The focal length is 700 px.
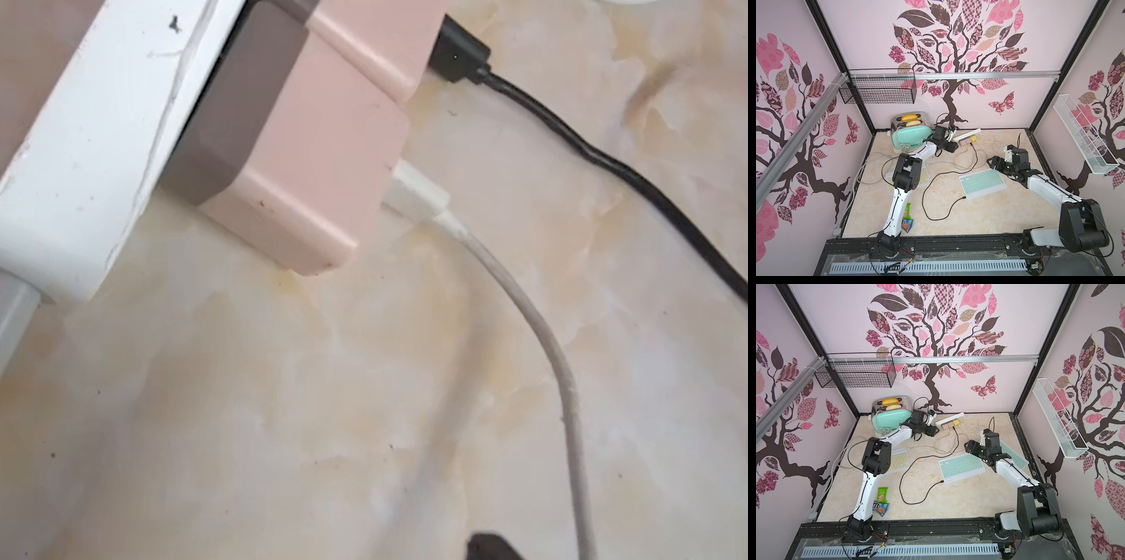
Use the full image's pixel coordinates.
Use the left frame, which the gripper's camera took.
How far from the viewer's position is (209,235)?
0.538ft

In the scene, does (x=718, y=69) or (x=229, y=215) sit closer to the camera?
(x=229, y=215)

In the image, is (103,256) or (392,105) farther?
(392,105)

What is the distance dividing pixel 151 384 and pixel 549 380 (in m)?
0.10

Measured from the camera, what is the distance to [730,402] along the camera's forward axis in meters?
0.20

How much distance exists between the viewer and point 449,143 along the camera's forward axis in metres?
0.20

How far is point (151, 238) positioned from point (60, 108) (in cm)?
4.9

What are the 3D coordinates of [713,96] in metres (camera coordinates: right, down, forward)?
(0.097, -0.053, 0.232)

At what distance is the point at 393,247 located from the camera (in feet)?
0.59

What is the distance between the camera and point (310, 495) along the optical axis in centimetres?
15.9

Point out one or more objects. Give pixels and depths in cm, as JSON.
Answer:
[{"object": "pink charger", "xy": [378, 10], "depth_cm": 16.3}]

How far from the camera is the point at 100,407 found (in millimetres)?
146

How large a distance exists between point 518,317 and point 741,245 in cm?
7.2

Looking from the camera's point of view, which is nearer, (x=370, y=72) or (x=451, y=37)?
(x=370, y=72)

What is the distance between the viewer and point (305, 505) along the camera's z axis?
6.21 inches

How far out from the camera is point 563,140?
20.9 cm

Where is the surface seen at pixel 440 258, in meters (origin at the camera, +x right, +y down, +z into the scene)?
(0.015, -0.006, 0.185)
